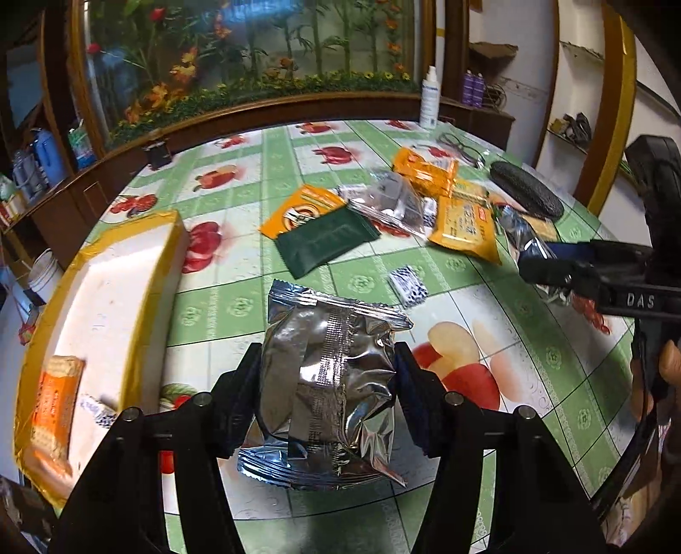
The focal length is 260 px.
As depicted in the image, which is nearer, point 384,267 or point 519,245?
point 519,245

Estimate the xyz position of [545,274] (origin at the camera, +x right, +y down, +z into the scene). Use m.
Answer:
(0.139, -0.003, 0.125)

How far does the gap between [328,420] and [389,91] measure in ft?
4.814

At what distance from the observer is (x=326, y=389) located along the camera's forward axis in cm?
9.2

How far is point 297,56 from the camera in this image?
0.917m

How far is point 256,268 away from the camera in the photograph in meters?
0.236

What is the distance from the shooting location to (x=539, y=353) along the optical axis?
16.0 cm

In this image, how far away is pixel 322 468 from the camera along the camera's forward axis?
0.077 metres

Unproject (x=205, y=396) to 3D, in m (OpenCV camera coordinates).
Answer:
(-0.040, 0.038, 0.074)

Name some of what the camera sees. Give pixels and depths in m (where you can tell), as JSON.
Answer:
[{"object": "green fruit-print tablecloth", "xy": [238, 179], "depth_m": 0.368}, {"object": "crinkled silver foil snack pack", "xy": [327, 379], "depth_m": 0.094}, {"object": "orange cracker packet", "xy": [53, 409]}]

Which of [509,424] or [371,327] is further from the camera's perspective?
[371,327]

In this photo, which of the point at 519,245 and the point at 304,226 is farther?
the point at 304,226

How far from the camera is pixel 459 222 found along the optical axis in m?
0.246

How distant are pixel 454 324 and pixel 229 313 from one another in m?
0.182

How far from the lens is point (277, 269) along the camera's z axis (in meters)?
0.234

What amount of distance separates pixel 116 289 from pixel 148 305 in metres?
0.127

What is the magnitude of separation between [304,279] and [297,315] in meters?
0.114

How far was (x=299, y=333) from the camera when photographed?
10.7 centimetres
